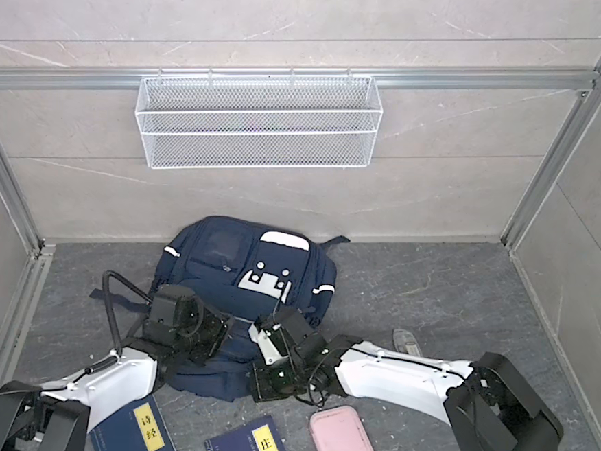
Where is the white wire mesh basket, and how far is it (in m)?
(283, 128), 0.901 m
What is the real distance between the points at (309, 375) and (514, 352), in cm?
57.8
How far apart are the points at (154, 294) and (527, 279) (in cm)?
96.2
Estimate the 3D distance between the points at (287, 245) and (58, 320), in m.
0.53
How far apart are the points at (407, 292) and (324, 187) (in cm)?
30.5
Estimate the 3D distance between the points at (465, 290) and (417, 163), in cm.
30.9
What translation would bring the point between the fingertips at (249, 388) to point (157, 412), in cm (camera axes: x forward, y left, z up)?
0.1, 17.1, -4.4
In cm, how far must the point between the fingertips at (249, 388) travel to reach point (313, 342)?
22.6
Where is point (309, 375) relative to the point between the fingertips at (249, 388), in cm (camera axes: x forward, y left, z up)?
-22.6, -8.5, 6.6
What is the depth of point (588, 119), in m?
0.99
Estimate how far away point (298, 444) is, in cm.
90.7
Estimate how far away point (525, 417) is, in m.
0.53
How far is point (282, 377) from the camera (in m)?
0.80
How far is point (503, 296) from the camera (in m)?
1.13
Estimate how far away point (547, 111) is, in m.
1.01
